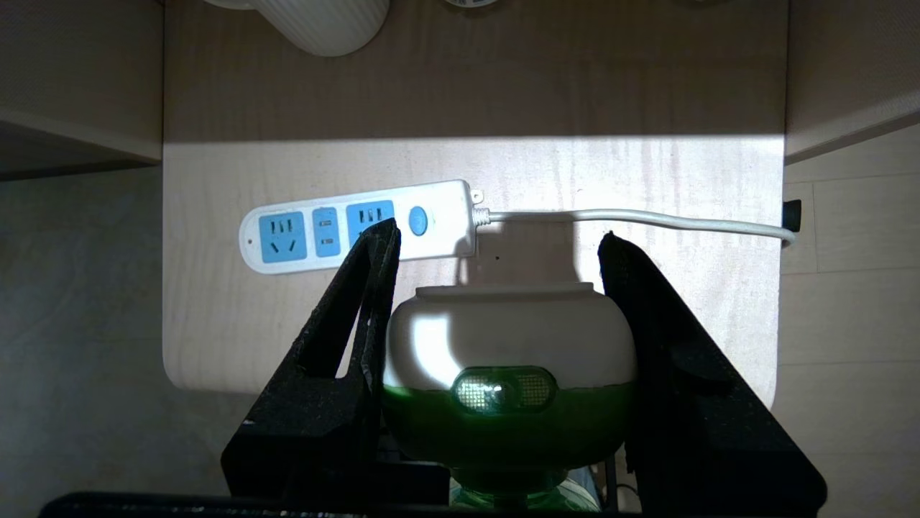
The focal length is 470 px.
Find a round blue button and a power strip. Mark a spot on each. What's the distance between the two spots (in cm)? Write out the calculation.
Round blue button: at (417, 214), depth ≈ 32.2 cm
Power strip: at (298, 234), depth ≈ 33.3 cm
Difference in the image plane ≈ 8.7 cm
Depth difference = 33.3 - 32.2 = 1.1 cm
Total distance = √(difference in the image plane² + depth difference²) = √(8.7² + 1.1²) = 8.8 cm
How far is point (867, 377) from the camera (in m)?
1.04
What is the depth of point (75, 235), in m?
1.32
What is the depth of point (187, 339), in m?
0.38
